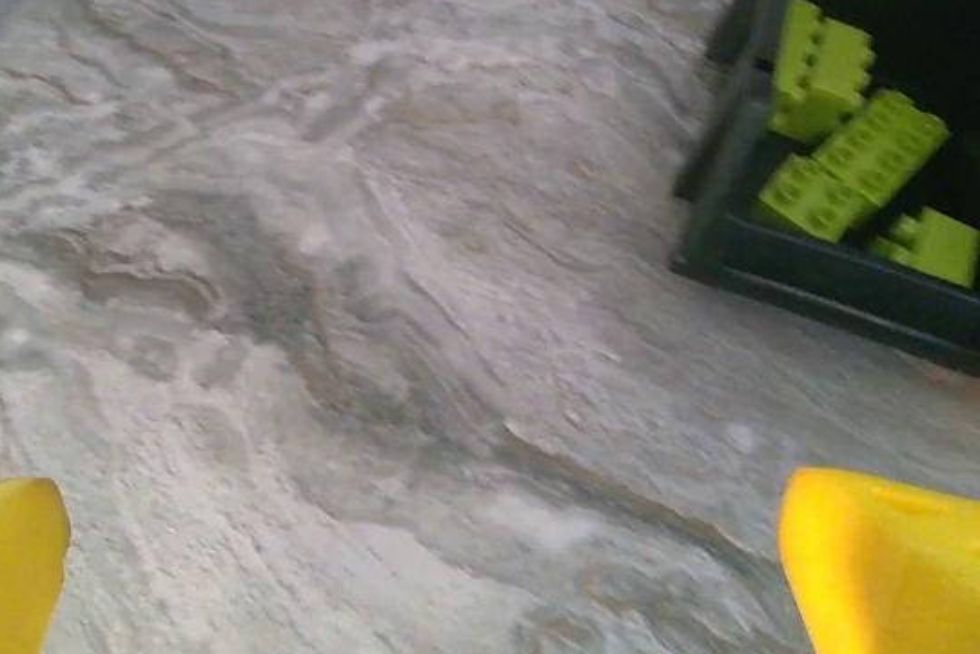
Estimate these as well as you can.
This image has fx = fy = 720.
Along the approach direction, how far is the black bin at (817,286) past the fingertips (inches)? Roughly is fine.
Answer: about 6 in
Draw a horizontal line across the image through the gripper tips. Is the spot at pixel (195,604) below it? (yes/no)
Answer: yes
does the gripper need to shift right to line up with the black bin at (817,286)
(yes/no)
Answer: yes
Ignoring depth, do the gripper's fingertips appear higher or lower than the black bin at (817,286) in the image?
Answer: lower
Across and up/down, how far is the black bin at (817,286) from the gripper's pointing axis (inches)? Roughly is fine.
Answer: right 6 in; down 2 in
